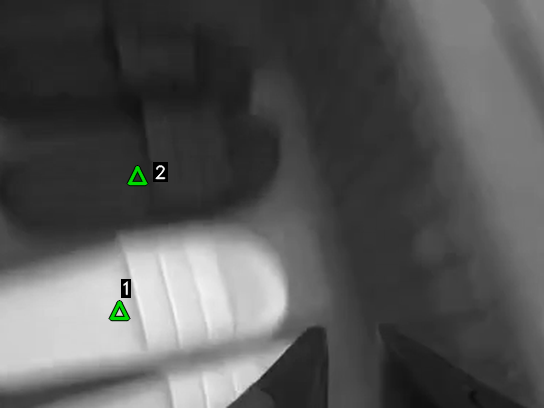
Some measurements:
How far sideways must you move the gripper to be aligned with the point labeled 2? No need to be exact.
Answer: Left 6 inches.
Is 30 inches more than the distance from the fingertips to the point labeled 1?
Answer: Yes.
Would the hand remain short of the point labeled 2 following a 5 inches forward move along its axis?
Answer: Yes.
